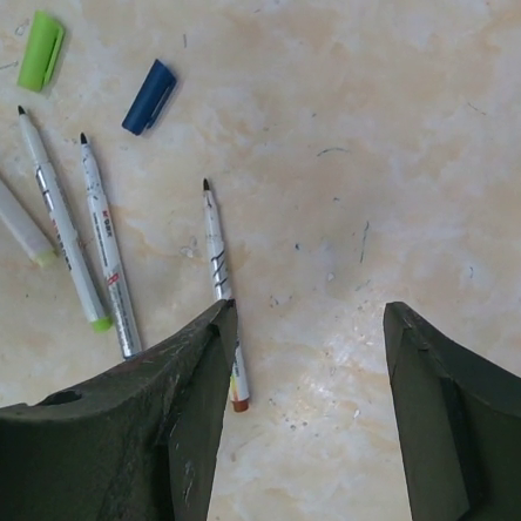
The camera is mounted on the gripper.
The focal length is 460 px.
(1) How far is the green cap at (46,35) from the end effector fingertips?
Solution: 22.2 cm
(2) How far is the pen at (46,176) from the end effector fingertips?
Solution: 19.3 cm
(3) How far is the marker at (215,247) from the end effector fingertips?
Solution: 12.5 cm
